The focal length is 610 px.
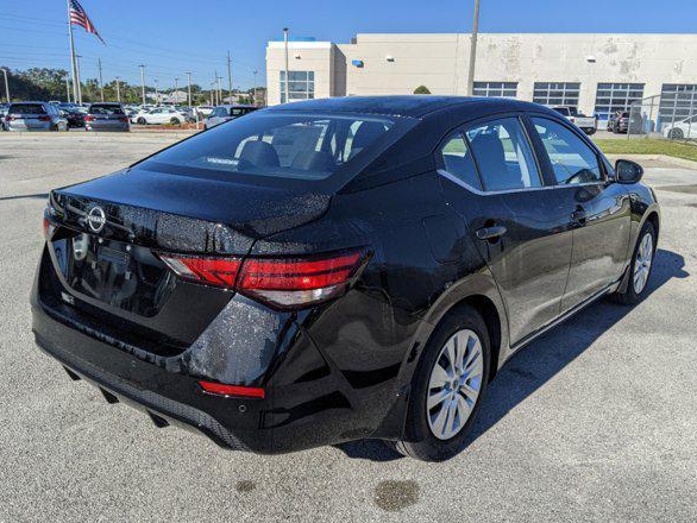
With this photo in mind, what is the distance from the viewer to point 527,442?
3.03m

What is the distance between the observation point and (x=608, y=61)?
173 ft

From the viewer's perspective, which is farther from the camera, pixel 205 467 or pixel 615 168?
pixel 615 168

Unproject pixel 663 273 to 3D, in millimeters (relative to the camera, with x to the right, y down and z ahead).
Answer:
(3181, 126, 6196)

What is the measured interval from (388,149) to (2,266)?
4813 millimetres

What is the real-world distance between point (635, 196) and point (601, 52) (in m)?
54.6

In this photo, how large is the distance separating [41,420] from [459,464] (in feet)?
6.98

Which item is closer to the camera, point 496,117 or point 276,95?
point 496,117

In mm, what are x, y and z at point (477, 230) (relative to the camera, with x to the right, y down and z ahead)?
(594, -145, 2822)

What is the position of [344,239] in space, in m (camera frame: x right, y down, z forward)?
(-0.02, -0.08, 2.22)

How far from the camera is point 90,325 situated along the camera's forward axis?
2.55m

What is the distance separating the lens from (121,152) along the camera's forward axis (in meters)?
19.2

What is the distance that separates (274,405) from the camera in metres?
2.14

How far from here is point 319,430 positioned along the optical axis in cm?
229

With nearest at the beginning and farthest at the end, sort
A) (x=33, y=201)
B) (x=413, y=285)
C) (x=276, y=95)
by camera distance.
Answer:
(x=413, y=285) < (x=33, y=201) < (x=276, y=95)

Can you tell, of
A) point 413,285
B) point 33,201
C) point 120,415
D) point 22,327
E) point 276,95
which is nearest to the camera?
point 413,285

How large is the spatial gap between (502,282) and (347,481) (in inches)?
47.0

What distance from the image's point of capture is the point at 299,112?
347 cm

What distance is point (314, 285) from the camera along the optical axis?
2.11m

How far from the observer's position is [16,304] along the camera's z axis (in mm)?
4858

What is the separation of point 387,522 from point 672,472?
4.53 ft

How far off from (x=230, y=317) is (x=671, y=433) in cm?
241

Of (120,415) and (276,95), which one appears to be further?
(276,95)
